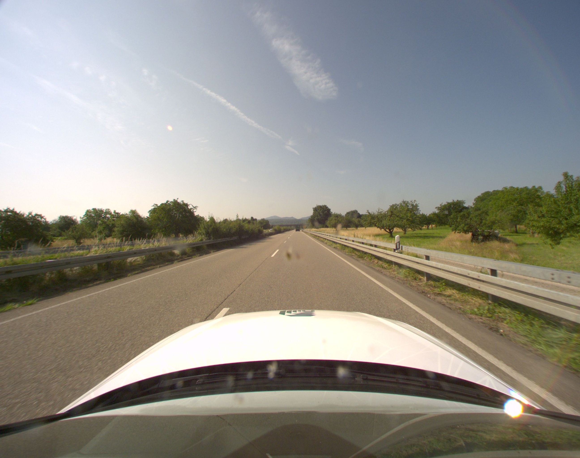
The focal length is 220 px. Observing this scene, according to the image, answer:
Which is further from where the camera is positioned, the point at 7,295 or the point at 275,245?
the point at 275,245

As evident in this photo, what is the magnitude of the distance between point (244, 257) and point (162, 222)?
147ft

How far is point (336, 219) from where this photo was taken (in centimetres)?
7879

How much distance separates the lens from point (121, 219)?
147ft

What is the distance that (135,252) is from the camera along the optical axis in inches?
363

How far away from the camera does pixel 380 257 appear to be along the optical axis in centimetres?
990

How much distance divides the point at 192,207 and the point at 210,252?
41.8 m

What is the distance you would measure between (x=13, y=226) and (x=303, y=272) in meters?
49.4

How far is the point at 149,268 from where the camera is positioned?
920 cm

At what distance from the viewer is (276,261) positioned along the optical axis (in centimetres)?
1011

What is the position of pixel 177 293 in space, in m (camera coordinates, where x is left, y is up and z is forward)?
(2.80, -1.56, 5.23)

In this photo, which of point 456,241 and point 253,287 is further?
point 456,241

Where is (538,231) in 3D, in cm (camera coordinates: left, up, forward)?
(-1421, -21, 1260)

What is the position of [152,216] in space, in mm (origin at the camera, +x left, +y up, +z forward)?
(30837, 2492, 47304)

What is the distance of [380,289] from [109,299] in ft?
20.6

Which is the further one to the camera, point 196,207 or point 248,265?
point 196,207

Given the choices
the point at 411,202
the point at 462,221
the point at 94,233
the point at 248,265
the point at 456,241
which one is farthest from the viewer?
the point at 411,202

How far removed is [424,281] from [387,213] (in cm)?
3746

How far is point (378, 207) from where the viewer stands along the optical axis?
136ft

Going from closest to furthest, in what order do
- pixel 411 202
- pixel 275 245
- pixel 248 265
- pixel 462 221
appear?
pixel 248 265
pixel 275 245
pixel 462 221
pixel 411 202

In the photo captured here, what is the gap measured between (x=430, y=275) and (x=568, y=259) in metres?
18.0

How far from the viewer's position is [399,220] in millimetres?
39160

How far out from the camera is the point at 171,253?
485 inches
